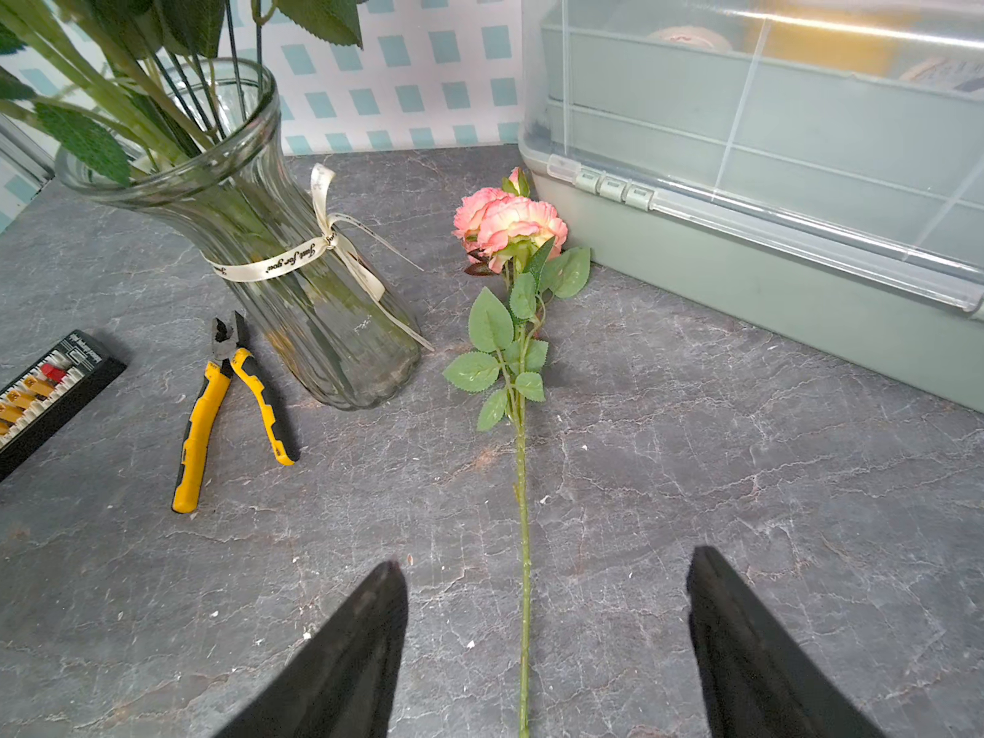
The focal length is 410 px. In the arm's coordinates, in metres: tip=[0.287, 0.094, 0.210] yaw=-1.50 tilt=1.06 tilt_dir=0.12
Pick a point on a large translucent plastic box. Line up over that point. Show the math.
Large translucent plastic box: at (899, 147)
Where the gripper would land: (572, 634)
Gap right in the image ≈ 0.181 m
Gap up in the image ≈ 0.191 m
Image right, in the arm's axes = (cos(yaw), sin(yaw)) = (cos(-1.50), sin(-1.50)) = (0.071, -0.997)
Image up, in the arm's axes = (-sin(yaw), cos(yaw)) = (0.997, 0.071)
Move = gap right · image right + gap up · image up = 0.181 · (0.071, -0.997) + 0.191 · (0.997, 0.071) = (0.203, -0.167) m
New position = tip + move = (0.287, 0.094) + (0.203, -0.167) = (0.490, -0.073) m
Distance to move = √(0.203² + (-0.167)²) = 0.263 m
Lined up before the move (within 0.02 m)? 0.263 ≥ 0.02, so no
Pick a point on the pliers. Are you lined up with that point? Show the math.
Pliers: at (230, 360)
Where the gripper would land: (572, 634)
Gap right in the image ≈ -0.301 m
Gap up in the image ≈ 0.196 m
Image right, in the arm's axes = (cos(yaw), sin(yaw)) = (cos(-1.50), sin(-1.50)) = (0.071, -0.997)
Image up, in the arm's axes = (-sin(yaw), cos(yaw)) = (0.997, 0.071)
Move = gap right · image right + gap up · image up = -0.301 · (0.071, -0.997) + 0.196 · (0.997, 0.071) = (0.174, 0.314) m
New position = tip + move = (0.287, 0.094) + (0.174, 0.314) = (0.461, 0.408) m
Distance to move = √(0.174² + 0.314²) = 0.359 m
Lined up (within 0.02 m)? 0.359 ≥ 0.02, so no
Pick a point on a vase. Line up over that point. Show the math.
Vase: at (230, 198)
Where the gripper would land: (572, 634)
Gap right in the image ≈ -0.149 m
Gap up in the image ≈ 0.157 m
Image right, in the arm's axes = (cos(yaw), sin(yaw)) = (cos(-1.50), sin(-1.50)) = (0.071, -0.997)
Image up, in the arm's axes = (-sin(yaw), cos(yaw)) = (0.997, 0.071)
Move = gap right · image right + gap up · image up = -0.149 · (0.071, -0.997) + 0.157 · (0.997, 0.071) = (0.146, 0.160) m
New position = tip + move = (0.287, 0.094) + (0.146, 0.160) = (0.433, 0.254) m
Distance to move = √(0.146² + 0.160²) = 0.217 m
Lined up before the move (within 0.02 m)? 0.217 ≥ 0.02, so no
